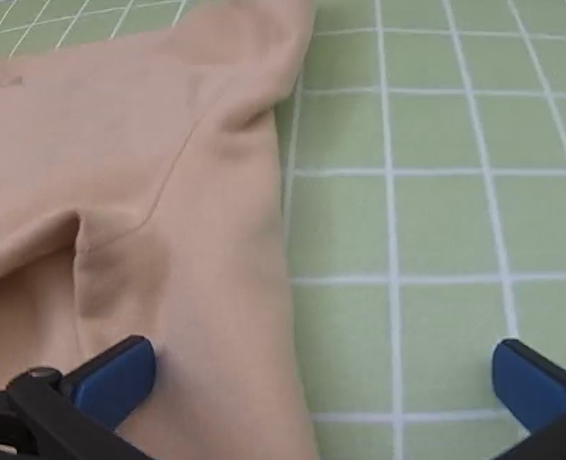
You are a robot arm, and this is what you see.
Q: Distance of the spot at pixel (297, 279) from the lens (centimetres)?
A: 17.5 centimetres
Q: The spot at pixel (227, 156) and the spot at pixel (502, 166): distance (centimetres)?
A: 10.6 centimetres
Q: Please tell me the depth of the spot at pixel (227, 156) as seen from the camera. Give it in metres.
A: 0.174 metres
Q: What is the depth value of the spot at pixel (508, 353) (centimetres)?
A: 11.4 centimetres
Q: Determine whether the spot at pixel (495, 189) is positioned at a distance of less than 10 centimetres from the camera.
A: No
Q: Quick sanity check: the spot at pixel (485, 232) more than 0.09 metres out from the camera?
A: Yes
